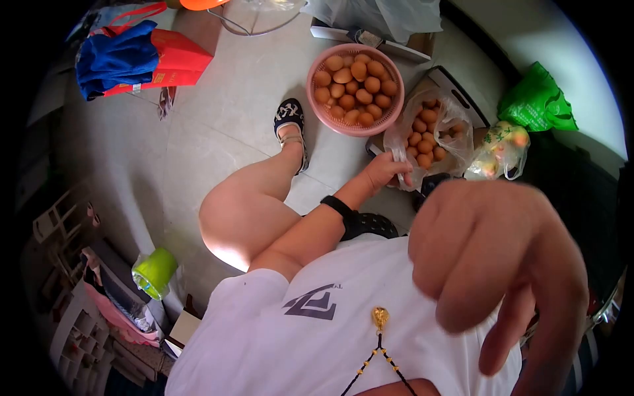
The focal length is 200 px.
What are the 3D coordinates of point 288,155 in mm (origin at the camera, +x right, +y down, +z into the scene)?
(-89, -145, 497)

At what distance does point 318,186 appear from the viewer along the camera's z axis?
71.8 cm

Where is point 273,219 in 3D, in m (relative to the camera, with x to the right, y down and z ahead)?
(-0.075, 0.011, 0.300)

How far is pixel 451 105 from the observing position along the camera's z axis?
0.344 m

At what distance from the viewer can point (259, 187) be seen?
1.088 feet

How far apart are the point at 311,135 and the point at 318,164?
0.332ft

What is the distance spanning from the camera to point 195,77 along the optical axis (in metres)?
0.497

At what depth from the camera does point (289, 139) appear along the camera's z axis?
22.39 inches

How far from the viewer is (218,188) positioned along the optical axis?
0.283 m

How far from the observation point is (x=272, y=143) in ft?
2.138

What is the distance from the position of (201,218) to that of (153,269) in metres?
1.023

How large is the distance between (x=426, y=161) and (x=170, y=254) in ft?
4.495

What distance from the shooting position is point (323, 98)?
48.6cm

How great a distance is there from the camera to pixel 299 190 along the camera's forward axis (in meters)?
0.733

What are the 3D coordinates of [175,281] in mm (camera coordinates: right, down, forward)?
(-1550, 726, 1611)
